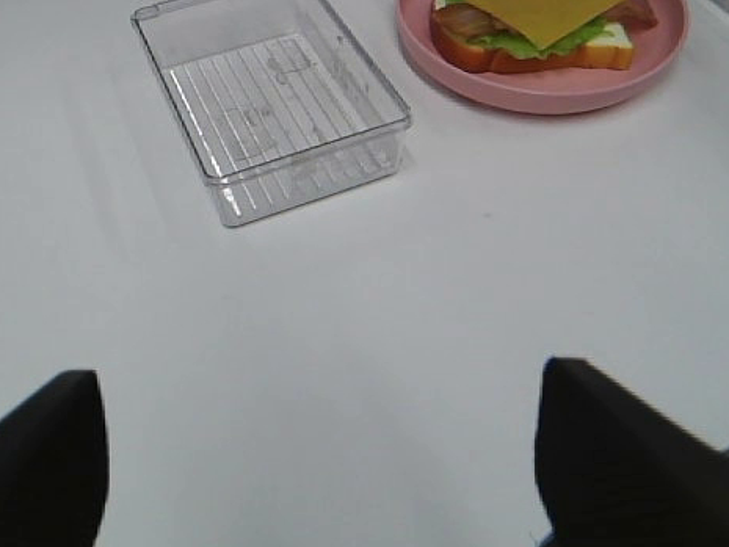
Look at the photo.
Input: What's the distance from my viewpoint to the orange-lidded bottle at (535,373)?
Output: I can't find the orange-lidded bottle in this picture.
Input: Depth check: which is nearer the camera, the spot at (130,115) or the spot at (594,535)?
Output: The closer one is the spot at (594,535).
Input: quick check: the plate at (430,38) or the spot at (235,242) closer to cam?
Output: The spot at (235,242) sits closer.
